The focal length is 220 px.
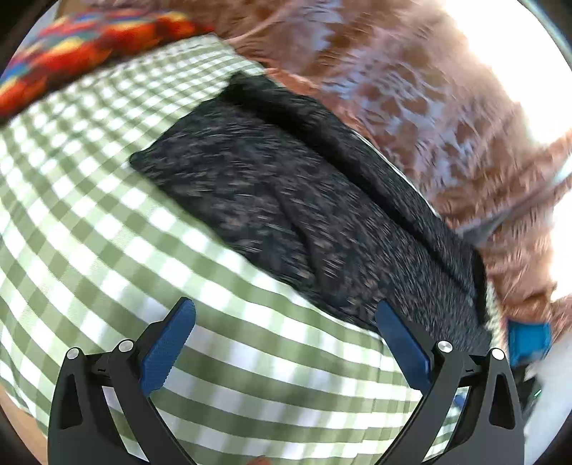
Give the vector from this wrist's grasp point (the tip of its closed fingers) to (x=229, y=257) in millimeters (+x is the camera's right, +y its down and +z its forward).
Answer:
(-39, -22, 18)

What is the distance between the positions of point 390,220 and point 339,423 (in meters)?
0.24

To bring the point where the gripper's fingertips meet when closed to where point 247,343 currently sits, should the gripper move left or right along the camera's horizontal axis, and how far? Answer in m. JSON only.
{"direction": "left", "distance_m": 0.023}

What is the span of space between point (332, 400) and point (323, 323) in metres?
0.06

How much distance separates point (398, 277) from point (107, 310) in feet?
0.85

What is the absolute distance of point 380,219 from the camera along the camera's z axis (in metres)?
0.25

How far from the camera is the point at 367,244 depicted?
20.8 cm

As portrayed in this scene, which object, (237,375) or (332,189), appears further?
(332,189)

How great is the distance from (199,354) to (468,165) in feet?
1.90

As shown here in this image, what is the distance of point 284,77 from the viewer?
1.112 ft

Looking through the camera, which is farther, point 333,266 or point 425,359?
point 333,266

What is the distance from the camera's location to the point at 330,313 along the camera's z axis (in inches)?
6.45

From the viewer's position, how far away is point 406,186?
298mm

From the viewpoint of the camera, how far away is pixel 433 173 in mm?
428

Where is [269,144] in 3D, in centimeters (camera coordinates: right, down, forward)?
(-1.8, -9.8, 21.3)

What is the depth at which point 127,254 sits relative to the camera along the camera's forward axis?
112mm

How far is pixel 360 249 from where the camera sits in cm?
19.9

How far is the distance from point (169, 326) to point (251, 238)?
3.30 inches

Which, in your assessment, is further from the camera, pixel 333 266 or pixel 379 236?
pixel 379 236

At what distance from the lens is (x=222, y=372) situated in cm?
10.6

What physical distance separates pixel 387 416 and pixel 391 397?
20 millimetres

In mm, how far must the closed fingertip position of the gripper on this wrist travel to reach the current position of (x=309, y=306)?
37

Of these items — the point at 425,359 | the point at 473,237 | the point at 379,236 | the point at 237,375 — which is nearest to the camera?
the point at 425,359

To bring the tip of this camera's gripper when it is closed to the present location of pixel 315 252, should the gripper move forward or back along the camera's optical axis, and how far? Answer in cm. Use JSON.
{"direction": "forward", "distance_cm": 4.0}

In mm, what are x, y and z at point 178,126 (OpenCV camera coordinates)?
(-105, -109, 175)

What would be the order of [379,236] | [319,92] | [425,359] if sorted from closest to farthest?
[425,359], [379,236], [319,92]

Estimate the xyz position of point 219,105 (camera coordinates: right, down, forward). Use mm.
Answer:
(-77, -154, 214)
